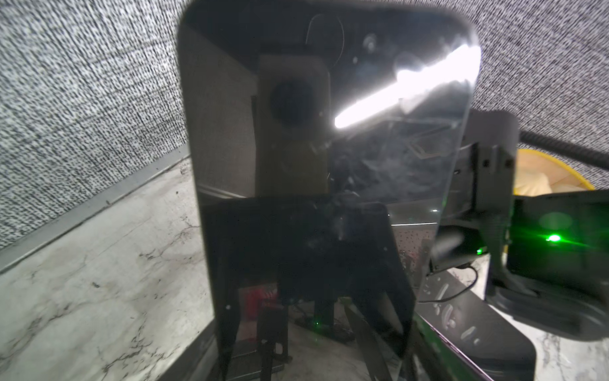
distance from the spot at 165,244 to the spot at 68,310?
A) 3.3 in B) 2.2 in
A
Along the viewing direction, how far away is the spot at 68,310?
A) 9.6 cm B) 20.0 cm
B
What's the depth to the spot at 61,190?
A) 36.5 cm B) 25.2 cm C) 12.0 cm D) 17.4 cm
B
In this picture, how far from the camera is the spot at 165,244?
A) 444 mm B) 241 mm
B
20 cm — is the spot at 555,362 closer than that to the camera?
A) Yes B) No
B
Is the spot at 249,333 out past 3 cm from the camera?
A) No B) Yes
B
